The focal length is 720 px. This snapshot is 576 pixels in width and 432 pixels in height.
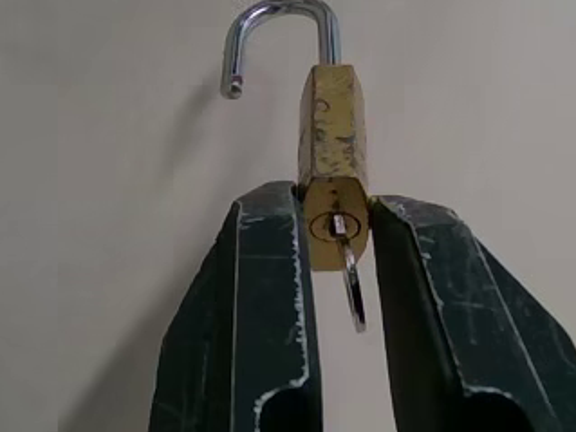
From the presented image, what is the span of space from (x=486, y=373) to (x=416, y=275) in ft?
0.045

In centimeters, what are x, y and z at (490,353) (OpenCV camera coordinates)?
(1.8, 1.2, 6.6)

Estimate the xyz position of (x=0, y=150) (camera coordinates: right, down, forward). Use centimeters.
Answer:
(-4.4, -1.0, 10.8)

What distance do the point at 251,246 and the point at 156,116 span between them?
0.056m

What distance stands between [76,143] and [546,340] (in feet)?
0.261

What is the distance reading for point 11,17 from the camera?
0.376 feet

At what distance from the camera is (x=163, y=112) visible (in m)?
0.129

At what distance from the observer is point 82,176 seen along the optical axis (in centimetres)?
11.5

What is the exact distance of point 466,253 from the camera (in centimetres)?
7.7

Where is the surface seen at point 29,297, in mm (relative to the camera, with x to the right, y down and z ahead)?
(-38, 12, 105)

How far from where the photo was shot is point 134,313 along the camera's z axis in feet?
0.378

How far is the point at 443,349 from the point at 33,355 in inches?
2.50

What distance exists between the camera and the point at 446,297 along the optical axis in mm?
70

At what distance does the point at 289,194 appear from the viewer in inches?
3.88

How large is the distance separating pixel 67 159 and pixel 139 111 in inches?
0.69

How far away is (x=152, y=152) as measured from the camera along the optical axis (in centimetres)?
12.5

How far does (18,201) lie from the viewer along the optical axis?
0.353 feet
